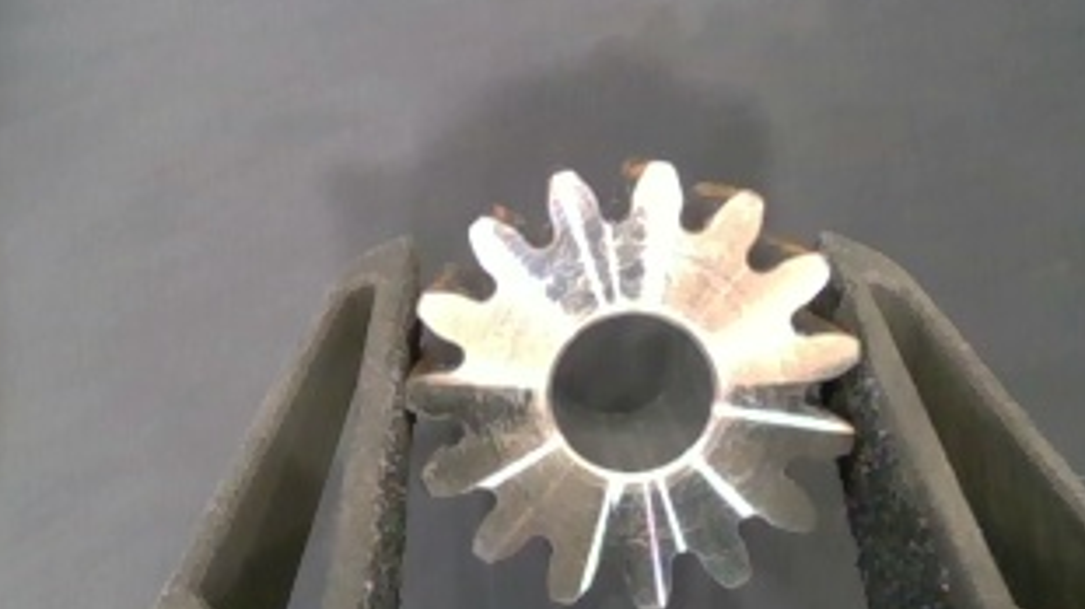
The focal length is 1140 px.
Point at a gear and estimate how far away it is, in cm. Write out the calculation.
Pixel: (687, 358)
Endpoints: (614, 554), (661, 164)
Size in the image = √((661 - 614)² + (554 - 164)²) = 393 px
Physical size ≈ 3.6 cm
Depth = focal length × physical size / size in the image = 1140 × 3.6 / 393 = 10.4 cm
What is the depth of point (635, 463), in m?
0.103
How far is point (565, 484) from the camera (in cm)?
10.3
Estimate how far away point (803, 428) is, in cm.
10.1
